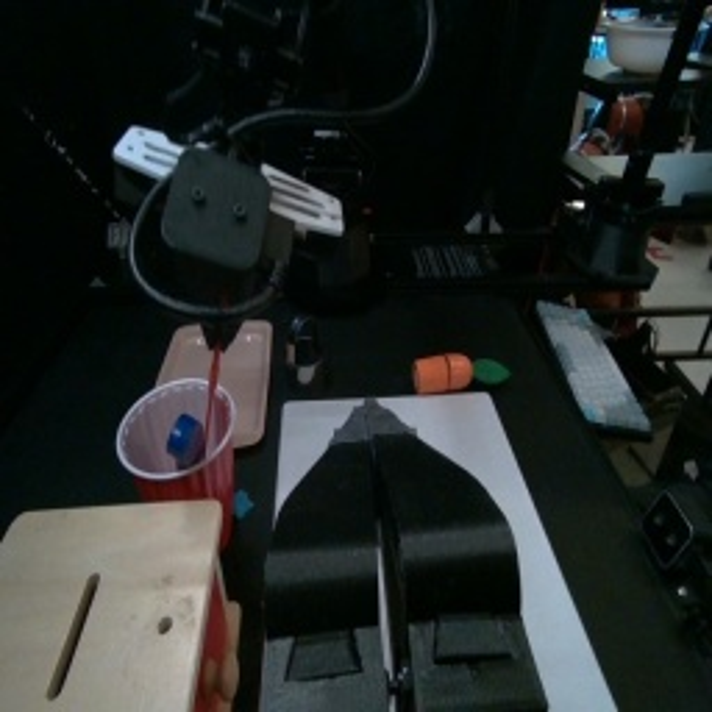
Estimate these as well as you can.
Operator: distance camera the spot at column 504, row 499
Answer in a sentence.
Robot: The spot at column 504, row 499 lies at roughly 47.0 centimeters from the camera.
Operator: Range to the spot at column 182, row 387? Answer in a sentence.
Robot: The image puts the spot at column 182, row 387 at a depth of 42.8 centimeters.
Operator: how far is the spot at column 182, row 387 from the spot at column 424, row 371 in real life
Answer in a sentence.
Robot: Between the spot at column 424, row 371 and the spot at column 182, row 387, the distance is 31.1 centimeters.
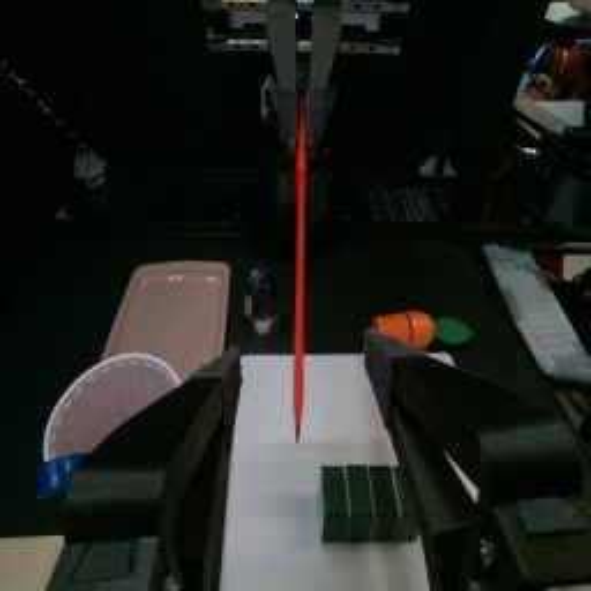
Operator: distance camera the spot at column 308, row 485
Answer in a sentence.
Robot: The spot at column 308, row 485 lies at roughly 38.7 centimeters from the camera.
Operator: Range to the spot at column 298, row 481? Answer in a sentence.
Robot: The image puts the spot at column 298, row 481 at a depth of 39.1 centimeters.
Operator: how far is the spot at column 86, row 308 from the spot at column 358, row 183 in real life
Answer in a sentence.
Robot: Between the spot at column 358, row 183 and the spot at column 86, row 308, the distance is 57.9 centimeters.
